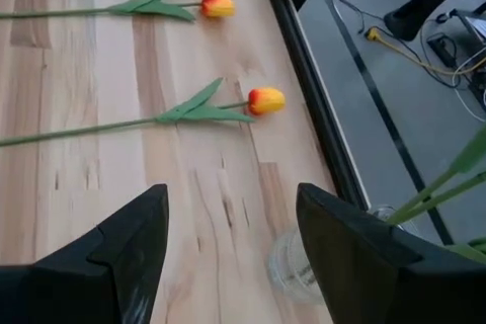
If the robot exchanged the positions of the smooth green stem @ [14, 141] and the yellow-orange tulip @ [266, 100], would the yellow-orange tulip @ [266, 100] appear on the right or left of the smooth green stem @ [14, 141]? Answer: left
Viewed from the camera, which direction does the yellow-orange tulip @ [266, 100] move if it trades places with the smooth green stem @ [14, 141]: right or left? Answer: left
